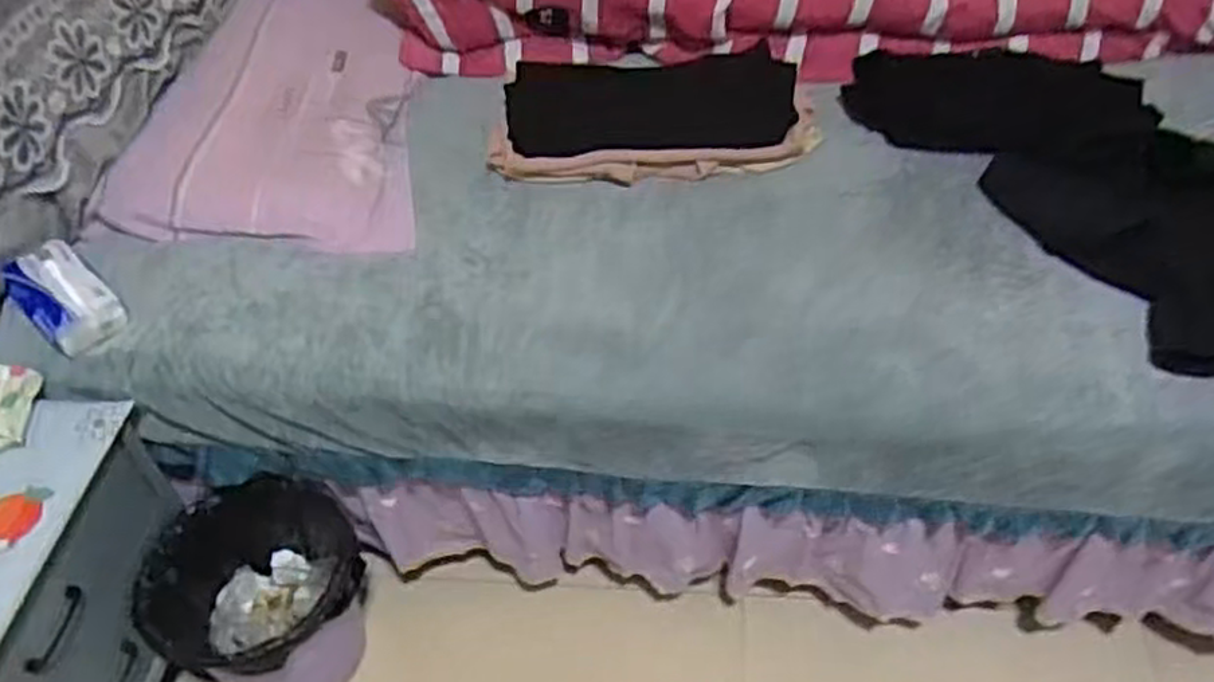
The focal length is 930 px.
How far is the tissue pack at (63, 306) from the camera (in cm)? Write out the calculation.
Edge pixels: (23, 254), (103, 343)
Real size ≈ 15.7 cm
Size in pixels = √((103 − 23)² + (343 − 254)²) = 120 px
Depth = focal length × real size ÷ size in pixels = 930 × 15.7 ÷ 120 = 121.7 cm
